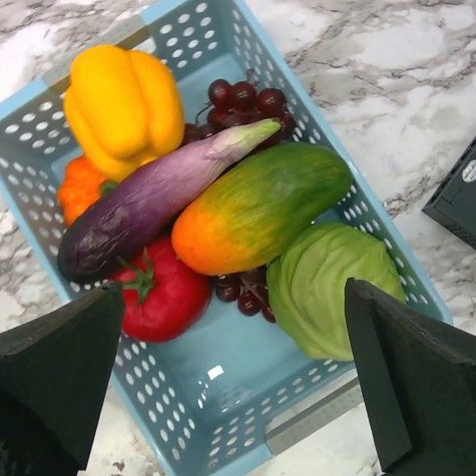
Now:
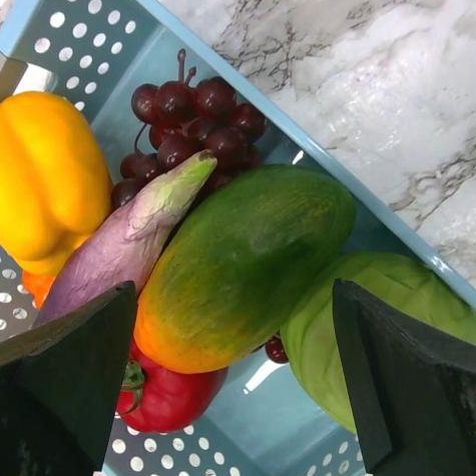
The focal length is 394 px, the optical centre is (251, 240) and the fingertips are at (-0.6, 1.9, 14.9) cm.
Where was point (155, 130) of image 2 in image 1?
[217, 111]
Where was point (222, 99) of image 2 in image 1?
[277, 103]
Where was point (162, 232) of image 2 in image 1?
[226, 162]
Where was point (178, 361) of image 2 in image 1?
[213, 250]
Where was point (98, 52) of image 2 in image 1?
[187, 51]
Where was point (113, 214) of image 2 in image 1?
[192, 143]
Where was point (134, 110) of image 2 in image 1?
[210, 93]
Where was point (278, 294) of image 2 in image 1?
[298, 214]
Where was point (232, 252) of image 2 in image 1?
[282, 177]
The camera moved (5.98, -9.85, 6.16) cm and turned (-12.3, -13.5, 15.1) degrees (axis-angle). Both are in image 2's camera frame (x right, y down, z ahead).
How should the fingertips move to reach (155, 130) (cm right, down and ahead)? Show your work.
Match in image 1: (217, 111)
Lens distortion: small
Corrected for the turn = (217, 111) rotated by (12.3, 13.5, -15.1) degrees = (263, 12)
Disparity in y = 12 - 130 = -118 px
Pixels from centre = 12 - 240 = -228 px
Depth = (focal length · move down - pixels from centre · move ahead) / disparity = (394 · (-9.85) - (-228) · 6.16) / (-118) = (-3880.9 - (-1404.48)) / (-118) = -2476.42 / (-118) = 21.0 cm
Right of the camera = (x - centre x) · depth / focal length = (155 - 251) · 21.0 / 394 = -5.1 cm
Down from the camera = (y - centre y) · depth / focal length = (130 - 240) · 21.0 / 394 = -5.9 cm
From the fingertips = (right, down, depth) - fingertips = (-5.1, -5.9, 21.0) - (-0.6, 1.9, 14.9) = (-4.5, -7.8, 6.1) cm
Between the fingers? no
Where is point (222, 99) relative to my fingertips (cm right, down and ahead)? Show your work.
Match in image 1: (277, 103)
Lens distortion: small
Corrected for the turn = (277, 103) rotated by (12.3, 13.5, -15.1) degrees = (326, -23)
Disparity in y = -23 - 99 = -122 px
Pixels from centre = -23 - 240 = -263 px
Depth = (focal length · move down - pixels from centre · move ahead) / disparity = (394 · (-9.85) - (-263) · 6.16) / (-122) = (-3880.9 - (-1620.08)) / (-122) = -2260.82 / (-122) = 18.5 cm
Right of the camera = (x - centre x) · depth / focal length = (222 - 251) · 18.5 / 394 = -1.4 cm
Down from the camera = (y - centre y) · depth / focal length = (99 - 240) · 18.5 / 394 = -6.6 cm
From the fingertips = (right, down, depth) - fingertips = (-1.4, -6.6, 18.5) - (-0.6, 1.9, 14.9) = (-0.8, -8.5, 3.6) cm
Between the fingers? no
